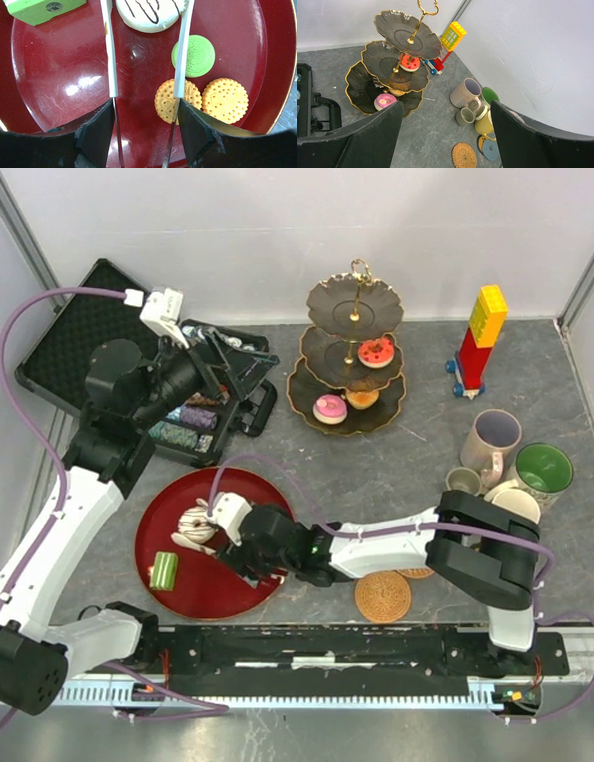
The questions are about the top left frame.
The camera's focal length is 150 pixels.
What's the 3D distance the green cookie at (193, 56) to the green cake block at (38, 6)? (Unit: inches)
about 6.1 inches

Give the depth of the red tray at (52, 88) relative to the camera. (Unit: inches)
about 6.4 inches

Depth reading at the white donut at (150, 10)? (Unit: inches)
about 5.4 inches

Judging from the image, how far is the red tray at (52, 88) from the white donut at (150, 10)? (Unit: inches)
about 5.1 inches

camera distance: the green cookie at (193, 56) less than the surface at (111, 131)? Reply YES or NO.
NO

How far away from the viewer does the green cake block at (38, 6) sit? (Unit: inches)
about 5.5 inches

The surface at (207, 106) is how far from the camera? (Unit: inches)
about 6.1 inches

